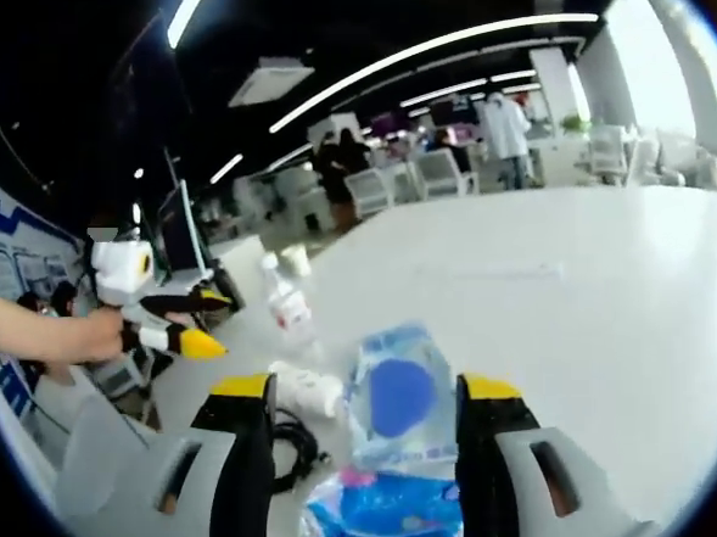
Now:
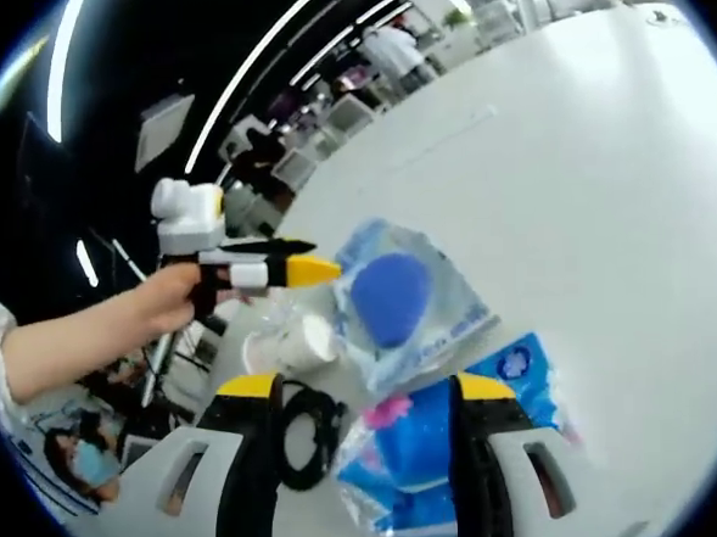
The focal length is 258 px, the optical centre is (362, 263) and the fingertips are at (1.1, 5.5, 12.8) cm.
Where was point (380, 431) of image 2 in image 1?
[346, 488]
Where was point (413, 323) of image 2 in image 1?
[407, 427]
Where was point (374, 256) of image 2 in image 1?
[403, 355]
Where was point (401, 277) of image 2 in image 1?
[414, 386]
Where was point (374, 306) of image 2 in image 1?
[383, 395]
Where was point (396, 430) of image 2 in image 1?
[357, 492]
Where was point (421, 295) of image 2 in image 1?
[423, 410]
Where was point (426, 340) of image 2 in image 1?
[410, 447]
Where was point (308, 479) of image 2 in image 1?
[283, 486]
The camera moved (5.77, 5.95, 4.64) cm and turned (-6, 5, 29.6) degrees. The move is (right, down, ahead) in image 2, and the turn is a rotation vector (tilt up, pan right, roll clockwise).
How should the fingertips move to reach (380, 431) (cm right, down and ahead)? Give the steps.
In image 1: (346, 488)
Lens distortion: too large to triangulate
Estimated depth ≈ 14.2 cm
Right of the camera ≈ 1.1 cm
Down from the camera ≈ 11.0 cm
From the fingertips = (right, down, depth) - fingertips = (1.1, 11.0, 14.2) - (1.1, 5.5, 12.8) = (0.0, 5.5, 1.4) cm
Would the fingertips close on that exact spot? no
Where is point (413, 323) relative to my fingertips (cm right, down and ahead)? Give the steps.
In image 1: (407, 427)
Lens distortion: too large to triangulate
Estimated depth ≈ 19.8 cm
Right of the camera ≈ 4.0 cm
Down from the camera ≈ 4.8 cm
From the fingertips = (right, down, depth) - fingertips = (4.0, 4.8, 19.8) - (1.1, 5.5, 12.8) = (2.9, -0.7, 7.0) cm
Would the fingertips close on that exact spot? no
